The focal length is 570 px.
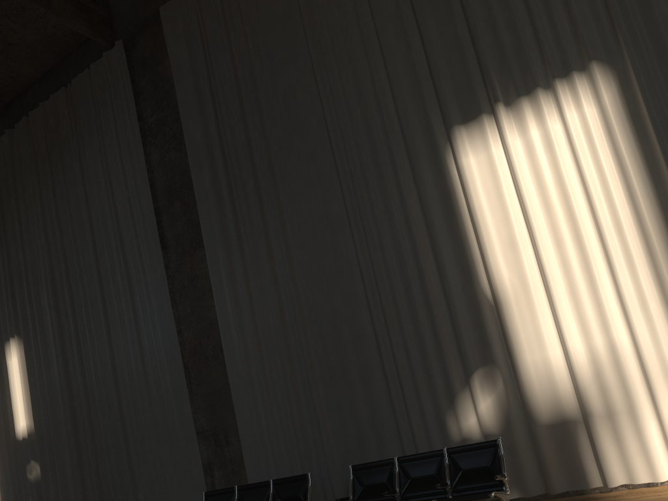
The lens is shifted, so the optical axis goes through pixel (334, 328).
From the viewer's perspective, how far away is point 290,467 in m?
8.00

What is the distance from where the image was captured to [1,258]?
11.9 metres

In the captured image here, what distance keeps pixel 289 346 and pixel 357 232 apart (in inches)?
73.5

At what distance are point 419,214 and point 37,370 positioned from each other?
26.8 ft

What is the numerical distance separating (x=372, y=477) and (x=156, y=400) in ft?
14.7

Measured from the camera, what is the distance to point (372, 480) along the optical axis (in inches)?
255

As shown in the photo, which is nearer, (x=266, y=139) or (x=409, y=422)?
(x=409, y=422)

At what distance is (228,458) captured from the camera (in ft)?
28.9

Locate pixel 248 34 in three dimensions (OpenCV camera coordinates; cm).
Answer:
(-128, -442, 862)

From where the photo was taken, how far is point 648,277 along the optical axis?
5.82 metres

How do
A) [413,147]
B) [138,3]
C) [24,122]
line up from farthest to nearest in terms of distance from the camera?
[24,122] → [138,3] → [413,147]

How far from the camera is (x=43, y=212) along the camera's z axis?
11.2 metres

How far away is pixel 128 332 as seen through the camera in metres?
9.78

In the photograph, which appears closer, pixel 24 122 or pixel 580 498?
pixel 580 498

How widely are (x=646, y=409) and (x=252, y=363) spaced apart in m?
5.13

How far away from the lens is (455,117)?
687cm

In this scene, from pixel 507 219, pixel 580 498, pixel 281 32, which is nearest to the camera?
pixel 580 498

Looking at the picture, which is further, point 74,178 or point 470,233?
point 74,178

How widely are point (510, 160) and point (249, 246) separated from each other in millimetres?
3866

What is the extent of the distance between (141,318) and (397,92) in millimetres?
5469

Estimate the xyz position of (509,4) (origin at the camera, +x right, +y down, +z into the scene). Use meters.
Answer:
(2.01, -3.70, 6.56)

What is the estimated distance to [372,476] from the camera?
21.3ft

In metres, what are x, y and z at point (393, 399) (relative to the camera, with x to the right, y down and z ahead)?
(0.75, 0.89, 7.16)
